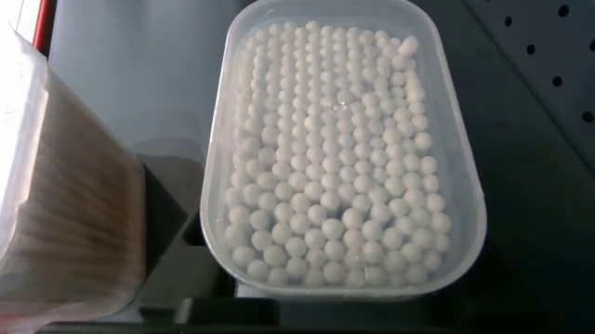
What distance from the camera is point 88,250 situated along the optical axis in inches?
4.31

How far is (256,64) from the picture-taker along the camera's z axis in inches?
3.79

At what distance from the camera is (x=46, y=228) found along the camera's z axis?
0.09 metres

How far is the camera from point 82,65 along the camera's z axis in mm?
203

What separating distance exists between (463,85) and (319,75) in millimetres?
138

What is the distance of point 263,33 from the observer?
9.6cm

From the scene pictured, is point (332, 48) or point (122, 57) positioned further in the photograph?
point (122, 57)

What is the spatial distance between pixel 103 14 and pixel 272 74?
0.21 metres

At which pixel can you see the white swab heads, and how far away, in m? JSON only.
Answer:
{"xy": [344, 147], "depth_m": 0.086}

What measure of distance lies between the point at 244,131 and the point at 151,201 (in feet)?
0.34

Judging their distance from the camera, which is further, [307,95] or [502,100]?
[502,100]

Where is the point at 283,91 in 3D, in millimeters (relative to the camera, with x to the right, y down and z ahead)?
(-4, -23, 92)

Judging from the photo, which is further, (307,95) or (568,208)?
(568,208)

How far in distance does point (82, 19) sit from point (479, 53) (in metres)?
0.28

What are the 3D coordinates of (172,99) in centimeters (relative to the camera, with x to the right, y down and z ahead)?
(-7.8, -4.2, 19.2)

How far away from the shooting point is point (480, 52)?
0.20 m

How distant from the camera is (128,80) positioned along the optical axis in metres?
0.20

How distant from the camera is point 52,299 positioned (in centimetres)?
10.0
